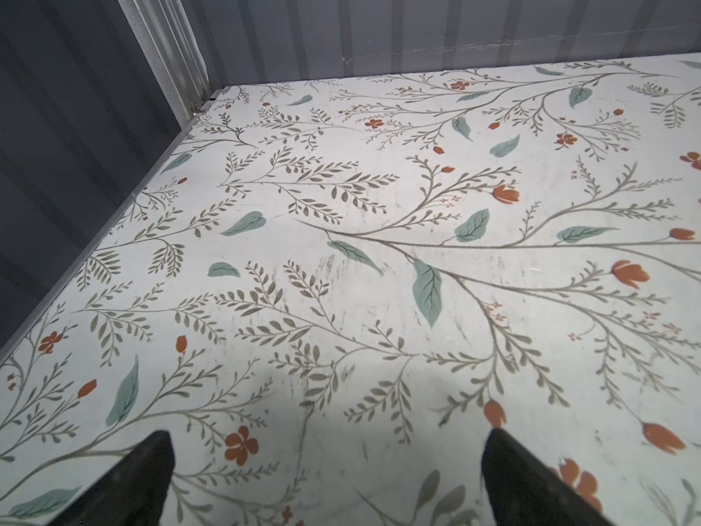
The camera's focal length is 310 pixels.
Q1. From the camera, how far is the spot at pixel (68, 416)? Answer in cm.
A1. 14.4 cm

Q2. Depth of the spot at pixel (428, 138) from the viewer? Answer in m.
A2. 0.257 m

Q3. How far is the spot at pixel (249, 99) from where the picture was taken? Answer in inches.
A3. 13.2 in

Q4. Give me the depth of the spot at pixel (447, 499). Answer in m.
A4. 0.117 m

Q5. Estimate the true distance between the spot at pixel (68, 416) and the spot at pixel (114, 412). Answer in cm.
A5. 2.5 cm

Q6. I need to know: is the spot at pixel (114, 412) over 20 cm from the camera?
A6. No

